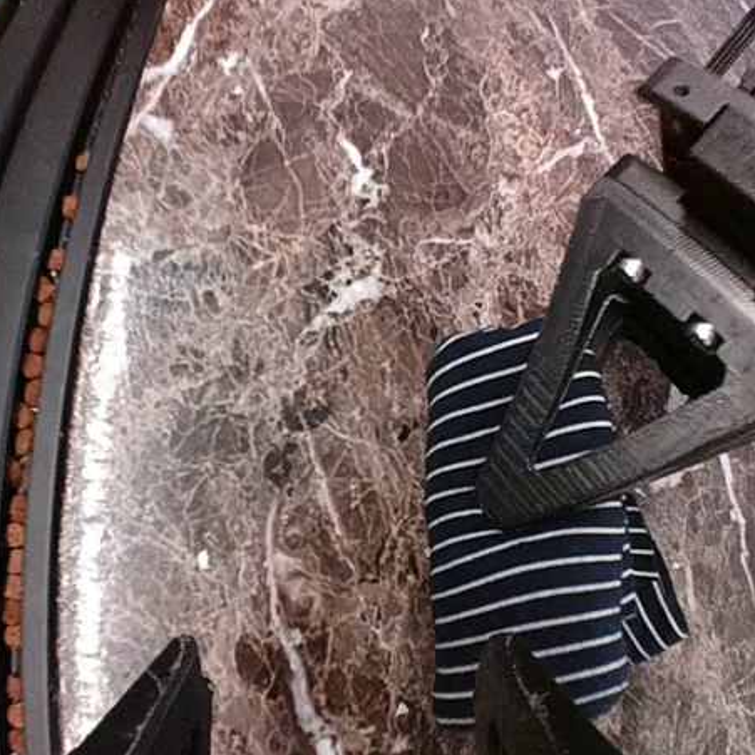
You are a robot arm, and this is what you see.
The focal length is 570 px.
The striped cloth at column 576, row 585 is located 0.057 m from the end effector's fingertips.
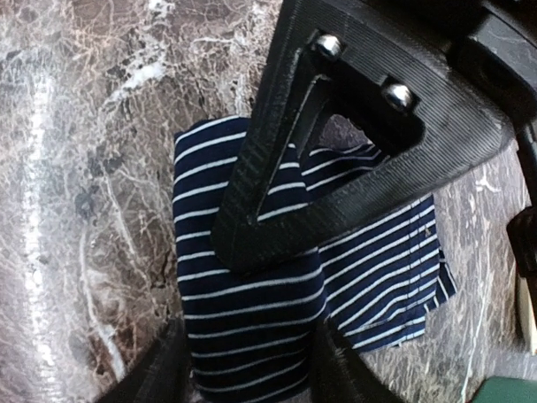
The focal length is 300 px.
The striped cloth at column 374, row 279 is located 0.054 m from the end effector's fingertips.
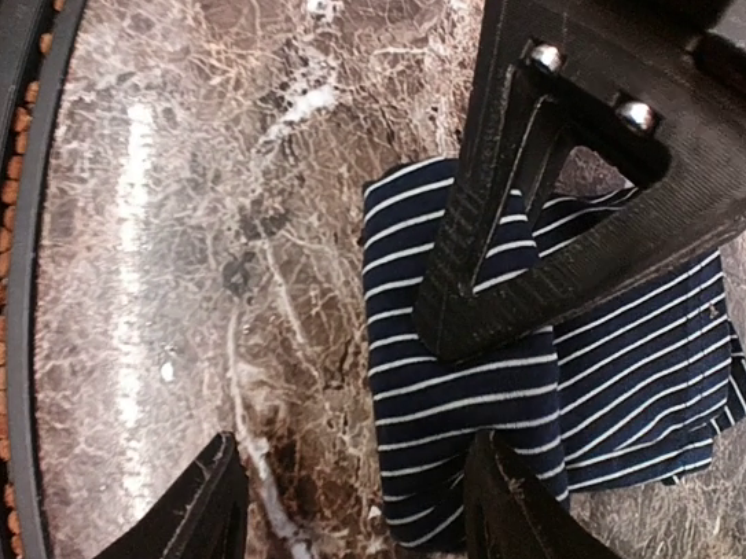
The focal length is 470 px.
The striped cloth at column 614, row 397 is located 0.075 m from the end effector's fingertips.
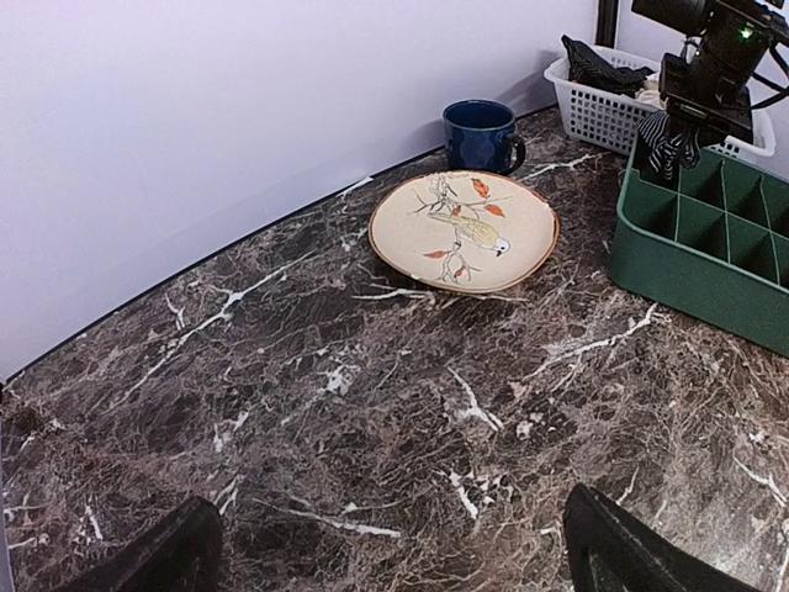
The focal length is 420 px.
The striped cloth at column 672, row 151 is located 0.446 m from the end effector's fingertips.
